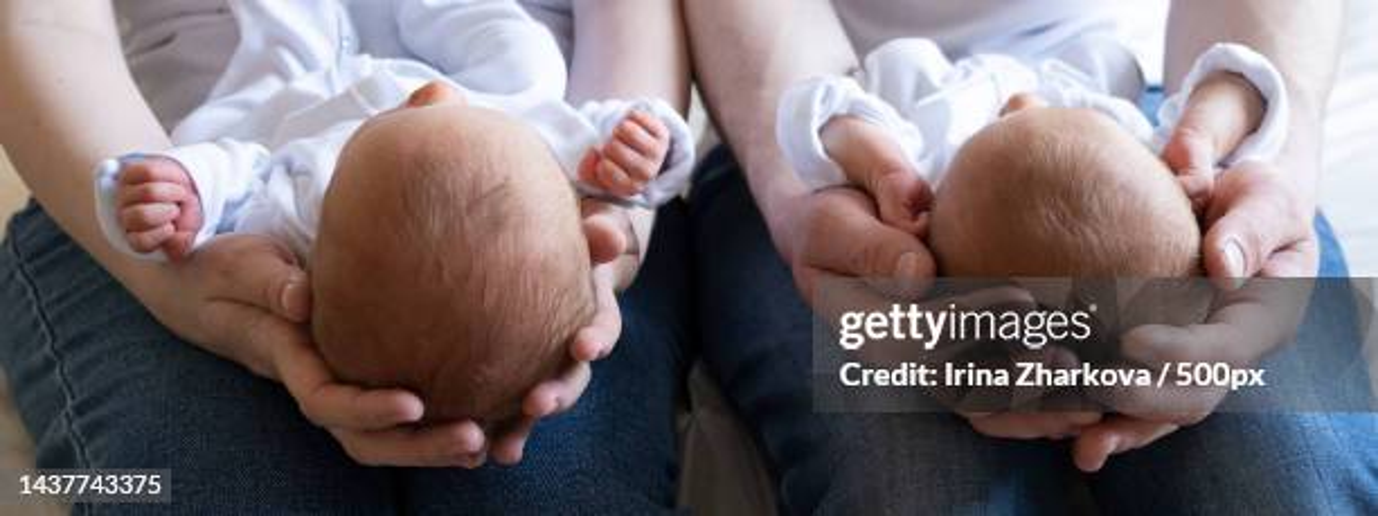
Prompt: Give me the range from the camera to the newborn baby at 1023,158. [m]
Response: 0.707 meters

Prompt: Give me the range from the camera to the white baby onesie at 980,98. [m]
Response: 0.838 meters

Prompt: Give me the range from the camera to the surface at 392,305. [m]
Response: 0.704 meters

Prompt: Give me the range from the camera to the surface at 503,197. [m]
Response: 0.704 meters

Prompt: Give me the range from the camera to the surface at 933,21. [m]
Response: 0.921 meters

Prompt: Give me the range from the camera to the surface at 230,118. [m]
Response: 0.848 meters

